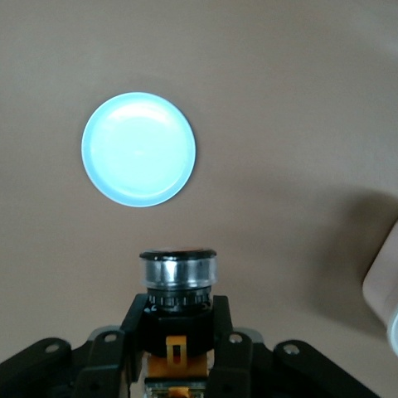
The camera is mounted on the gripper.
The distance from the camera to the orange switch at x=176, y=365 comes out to 129 millimeters.
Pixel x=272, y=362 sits 109 millimeters from the camera.
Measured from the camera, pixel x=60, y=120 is 534 millimeters away.
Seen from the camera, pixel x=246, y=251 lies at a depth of 579 millimeters.
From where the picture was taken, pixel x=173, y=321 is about 131 millimeters away.
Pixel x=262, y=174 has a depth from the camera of 553 millimeters.
